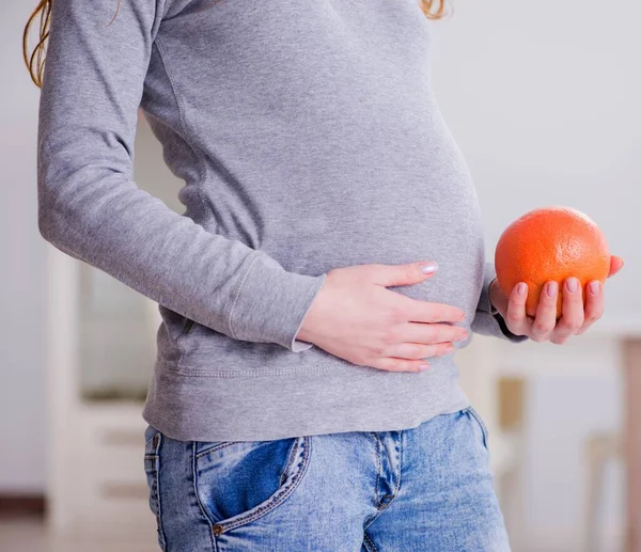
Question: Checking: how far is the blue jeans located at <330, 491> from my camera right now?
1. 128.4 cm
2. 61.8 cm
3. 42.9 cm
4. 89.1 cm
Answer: 1

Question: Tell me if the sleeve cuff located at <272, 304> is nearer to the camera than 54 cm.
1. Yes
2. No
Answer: 2

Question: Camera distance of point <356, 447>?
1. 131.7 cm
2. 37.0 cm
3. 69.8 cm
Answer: 1

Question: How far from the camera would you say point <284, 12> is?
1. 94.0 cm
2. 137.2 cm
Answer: 2

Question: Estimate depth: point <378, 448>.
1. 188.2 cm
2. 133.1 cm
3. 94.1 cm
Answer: 2

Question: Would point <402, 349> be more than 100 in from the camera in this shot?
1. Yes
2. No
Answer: 2

